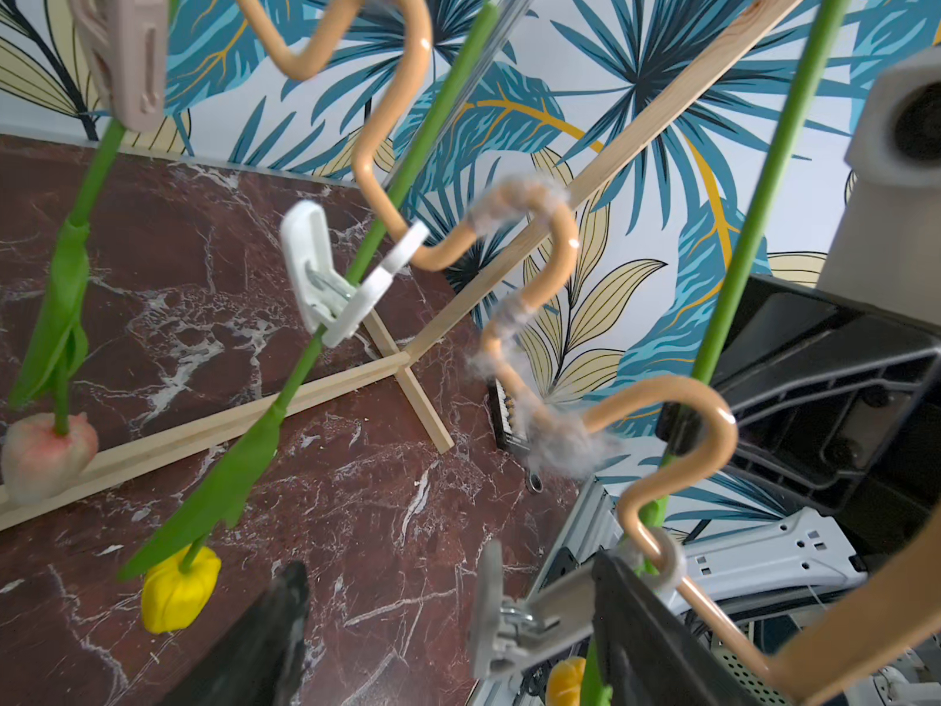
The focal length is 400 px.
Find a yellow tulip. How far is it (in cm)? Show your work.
Position in the image: (177, 592)
Edges: (148, 630), (204, 546)
Apparent span = sqrt((204 - 148)^2 + (630 - 546)^2) = 101 px
Real span ≈ 5.4 cm
Distance = focal length * real span / apparent span = 400 * 5.4 / 101 = 21.4 cm
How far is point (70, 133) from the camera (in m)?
0.463
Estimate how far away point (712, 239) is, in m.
0.621
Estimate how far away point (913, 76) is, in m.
0.112
